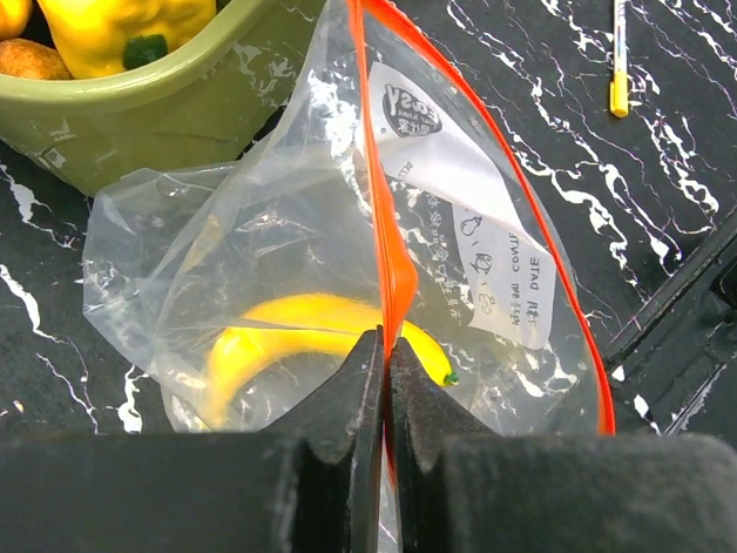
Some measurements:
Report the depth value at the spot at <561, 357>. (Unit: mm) 380 mm
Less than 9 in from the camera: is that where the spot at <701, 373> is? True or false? False
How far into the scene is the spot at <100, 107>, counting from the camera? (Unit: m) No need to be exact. 0.20 m
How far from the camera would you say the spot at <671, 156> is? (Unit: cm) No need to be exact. 46 cm
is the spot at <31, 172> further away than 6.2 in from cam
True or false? True
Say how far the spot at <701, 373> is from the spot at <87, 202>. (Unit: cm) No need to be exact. 48 cm
